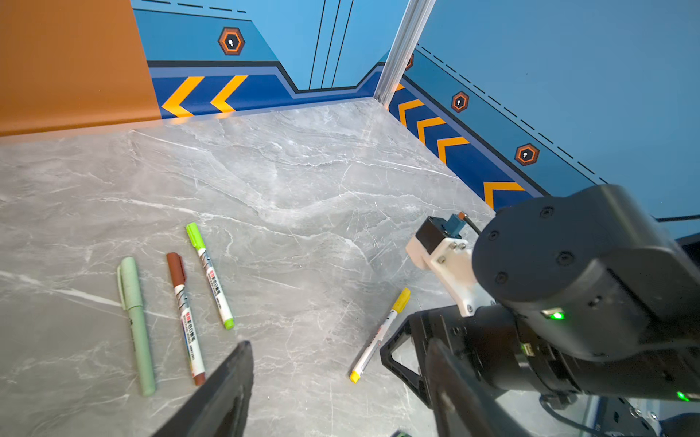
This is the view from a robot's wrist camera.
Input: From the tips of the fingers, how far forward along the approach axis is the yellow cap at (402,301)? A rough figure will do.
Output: 20 cm
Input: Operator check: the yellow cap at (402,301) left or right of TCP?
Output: right
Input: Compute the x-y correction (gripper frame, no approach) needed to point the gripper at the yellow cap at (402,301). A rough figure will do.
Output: right: 9 cm / down: 18 cm
